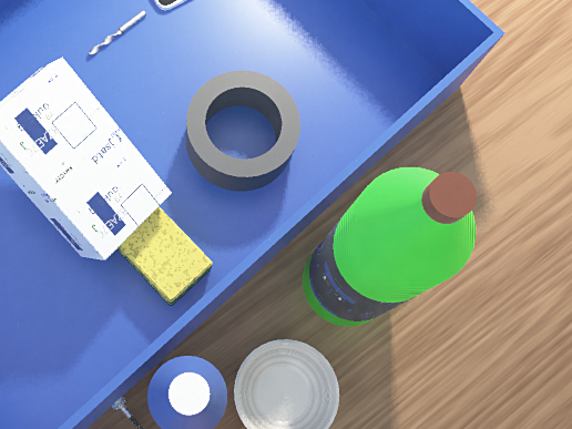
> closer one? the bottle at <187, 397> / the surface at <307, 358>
bottle at <187, 397>
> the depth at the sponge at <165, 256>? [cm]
74.9
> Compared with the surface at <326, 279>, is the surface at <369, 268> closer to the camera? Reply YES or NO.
YES
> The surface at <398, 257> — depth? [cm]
55.2
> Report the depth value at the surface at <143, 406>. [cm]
74.2
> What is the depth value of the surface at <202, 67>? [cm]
83.8
